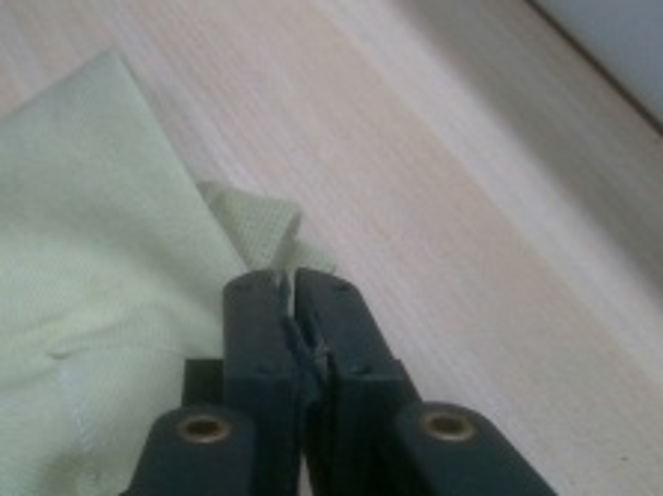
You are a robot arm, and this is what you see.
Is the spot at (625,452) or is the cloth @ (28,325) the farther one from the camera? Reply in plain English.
My answer is the spot at (625,452).
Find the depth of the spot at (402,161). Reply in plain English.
About 156 millimetres.
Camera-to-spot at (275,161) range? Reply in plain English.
That's 150 millimetres.
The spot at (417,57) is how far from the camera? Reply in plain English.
173 millimetres, roughly.
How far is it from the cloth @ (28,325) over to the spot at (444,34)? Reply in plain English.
About 130 millimetres, straight-line.
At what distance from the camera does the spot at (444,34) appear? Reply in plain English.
It's roughly 179 millimetres from the lens.
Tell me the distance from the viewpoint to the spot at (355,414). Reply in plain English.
Depth: 71 millimetres.
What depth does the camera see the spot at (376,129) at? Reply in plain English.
I'd say 159 millimetres.
